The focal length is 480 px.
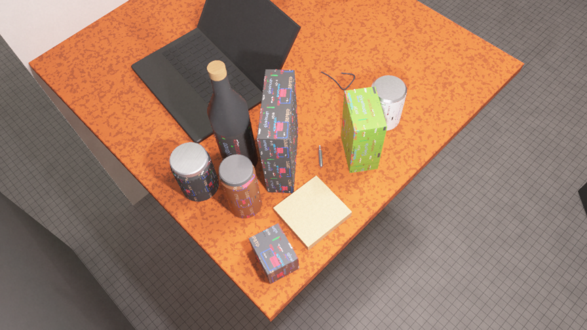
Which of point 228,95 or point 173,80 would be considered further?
point 173,80

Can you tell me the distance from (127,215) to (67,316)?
3.131 feet

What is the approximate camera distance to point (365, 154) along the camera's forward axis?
0.971 meters

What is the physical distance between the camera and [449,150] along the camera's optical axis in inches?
79.50

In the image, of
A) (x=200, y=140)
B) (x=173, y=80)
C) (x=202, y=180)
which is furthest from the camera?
(x=173, y=80)

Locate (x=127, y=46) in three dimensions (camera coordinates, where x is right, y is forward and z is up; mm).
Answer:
(-429, 1244, 307)

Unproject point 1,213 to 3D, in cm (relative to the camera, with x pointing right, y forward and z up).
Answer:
(-74.5, 122.8, -12.3)

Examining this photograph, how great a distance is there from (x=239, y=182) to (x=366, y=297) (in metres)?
1.043

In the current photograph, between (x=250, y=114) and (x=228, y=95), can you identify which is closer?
(x=228, y=95)

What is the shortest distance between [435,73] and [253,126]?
0.455 metres

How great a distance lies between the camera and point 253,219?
985 mm

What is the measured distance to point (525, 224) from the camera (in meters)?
1.840

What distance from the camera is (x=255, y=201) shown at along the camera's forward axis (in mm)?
944

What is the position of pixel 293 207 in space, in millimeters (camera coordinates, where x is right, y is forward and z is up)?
(-1, 971, -87)

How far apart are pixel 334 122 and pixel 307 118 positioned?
0.206 ft

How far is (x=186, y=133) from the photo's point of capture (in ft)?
3.582

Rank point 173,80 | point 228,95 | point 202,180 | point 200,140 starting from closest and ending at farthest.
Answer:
point 228,95 < point 202,180 < point 200,140 < point 173,80

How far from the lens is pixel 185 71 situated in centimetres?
117.6

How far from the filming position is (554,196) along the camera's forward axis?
6.211ft

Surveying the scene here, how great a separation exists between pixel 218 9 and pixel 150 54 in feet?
0.676

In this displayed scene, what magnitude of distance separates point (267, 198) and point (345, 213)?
0.168m

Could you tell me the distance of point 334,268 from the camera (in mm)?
1785
